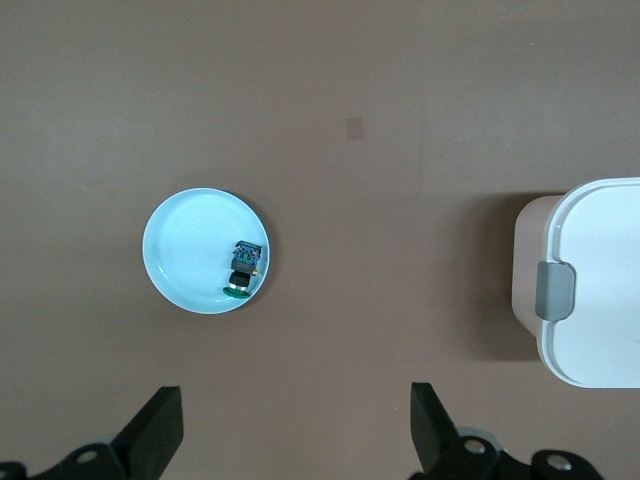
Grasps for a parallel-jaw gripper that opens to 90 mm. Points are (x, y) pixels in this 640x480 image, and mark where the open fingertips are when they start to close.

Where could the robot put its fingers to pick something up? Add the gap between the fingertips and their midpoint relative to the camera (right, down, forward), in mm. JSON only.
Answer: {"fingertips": [[223, 276], [243, 309]], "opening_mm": 58, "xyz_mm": [-132, 72, 574]}

